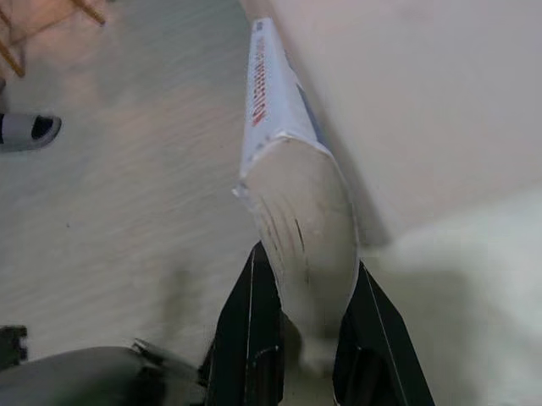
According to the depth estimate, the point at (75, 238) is nine hundred nine millimetres from the camera.
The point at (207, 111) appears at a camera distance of nine hundred forty-five millimetres.
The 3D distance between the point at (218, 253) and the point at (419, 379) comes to seven hundred seventy millimetres.
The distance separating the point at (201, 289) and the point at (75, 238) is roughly three hundred eighty-nine millimetres.
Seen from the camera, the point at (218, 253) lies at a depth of eight hundred twelve millimetres.
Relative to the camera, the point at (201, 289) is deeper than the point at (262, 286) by seven hundred twenty-two millimetres.
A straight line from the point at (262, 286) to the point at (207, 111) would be nine hundred twenty-seven millimetres long.
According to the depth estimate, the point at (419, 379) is sixty-three millimetres from the camera.
